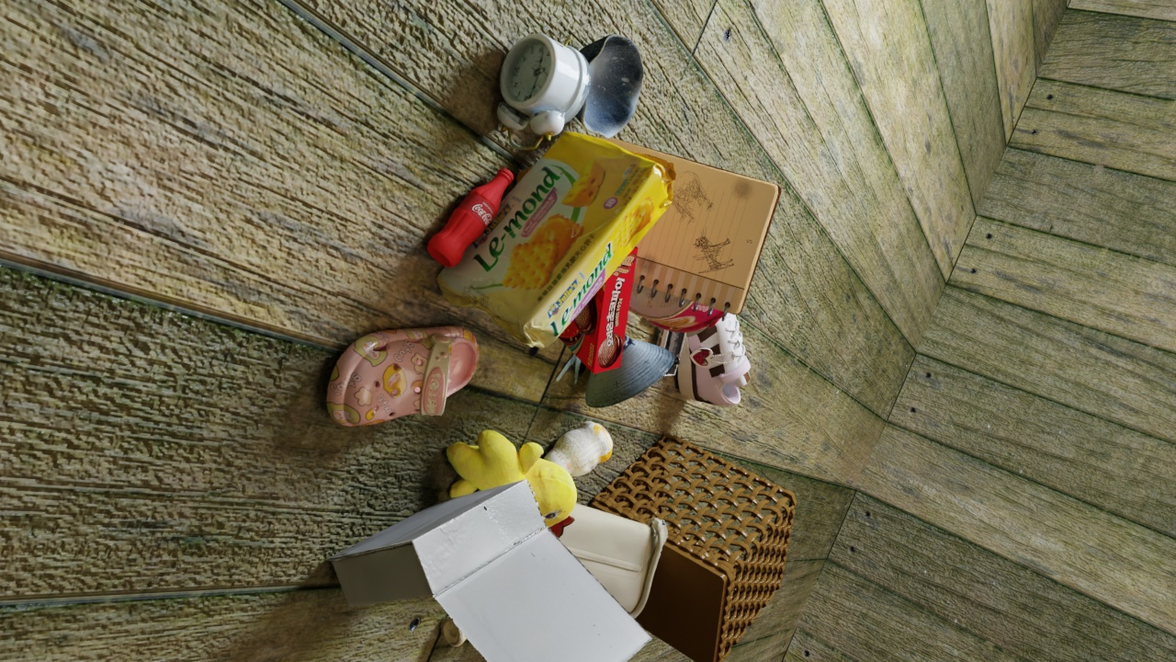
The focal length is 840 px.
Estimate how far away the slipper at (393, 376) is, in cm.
85.0
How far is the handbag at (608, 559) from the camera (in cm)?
120.8
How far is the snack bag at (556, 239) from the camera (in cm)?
85.9
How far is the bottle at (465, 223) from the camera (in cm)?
85.9
